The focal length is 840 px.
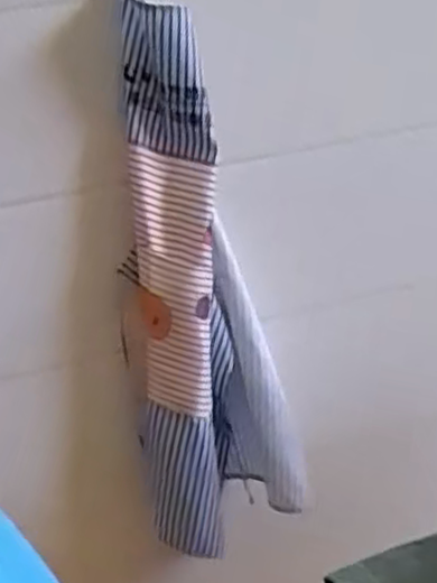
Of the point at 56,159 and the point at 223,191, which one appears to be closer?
the point at 56,159

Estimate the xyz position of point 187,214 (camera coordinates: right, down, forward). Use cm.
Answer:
(-4.3, -10.7, 117.4)

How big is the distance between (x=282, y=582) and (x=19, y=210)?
798 mm

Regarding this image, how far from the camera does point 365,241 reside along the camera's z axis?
1478 mm

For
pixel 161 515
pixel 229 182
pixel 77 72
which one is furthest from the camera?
pixel 229 182

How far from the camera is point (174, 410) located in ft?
3.961

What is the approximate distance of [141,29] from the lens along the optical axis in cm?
109.3

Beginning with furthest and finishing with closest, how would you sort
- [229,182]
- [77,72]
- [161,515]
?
[229,182], [161,515], [77,72]

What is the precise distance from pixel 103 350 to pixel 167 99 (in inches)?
14.59

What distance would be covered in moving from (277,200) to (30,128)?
46.4cm

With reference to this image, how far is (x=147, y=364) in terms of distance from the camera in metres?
1.210

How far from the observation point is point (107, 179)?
116.8 centimetres

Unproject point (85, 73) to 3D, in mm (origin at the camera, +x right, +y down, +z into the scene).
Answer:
(-178, -292, 1139)

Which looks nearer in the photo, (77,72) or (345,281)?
(77,72)

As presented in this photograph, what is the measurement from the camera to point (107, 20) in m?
1.126

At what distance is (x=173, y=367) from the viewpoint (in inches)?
47.04

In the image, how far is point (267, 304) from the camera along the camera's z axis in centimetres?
156.5

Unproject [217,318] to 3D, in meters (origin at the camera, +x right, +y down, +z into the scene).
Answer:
(-0.001, 0.040, 1.220)

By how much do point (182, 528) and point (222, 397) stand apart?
0.208 m

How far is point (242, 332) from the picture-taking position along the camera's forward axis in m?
1.235

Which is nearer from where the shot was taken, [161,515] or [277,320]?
[161,515]

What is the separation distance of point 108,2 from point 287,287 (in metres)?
0.614

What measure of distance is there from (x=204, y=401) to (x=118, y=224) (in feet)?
0.916
